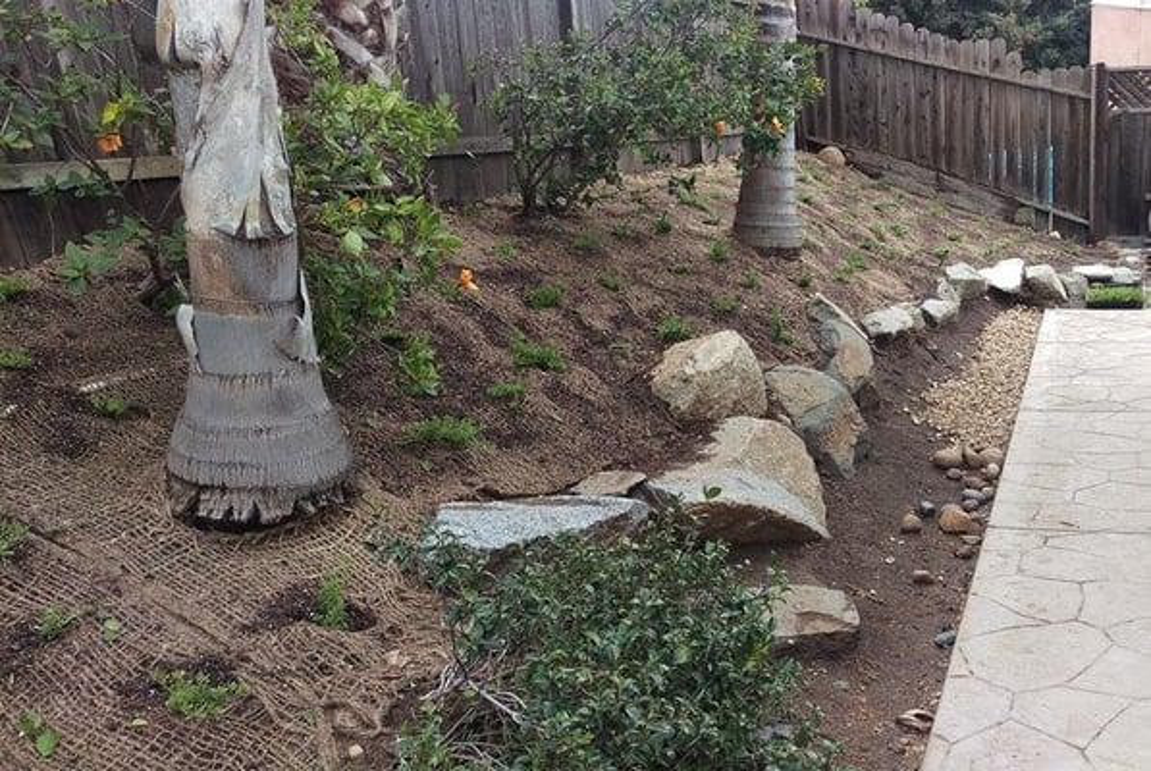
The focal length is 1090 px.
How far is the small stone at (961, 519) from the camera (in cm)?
501.2
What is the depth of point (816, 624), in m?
3.86
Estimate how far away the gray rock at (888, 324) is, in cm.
728.5
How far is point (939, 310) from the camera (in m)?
7.96
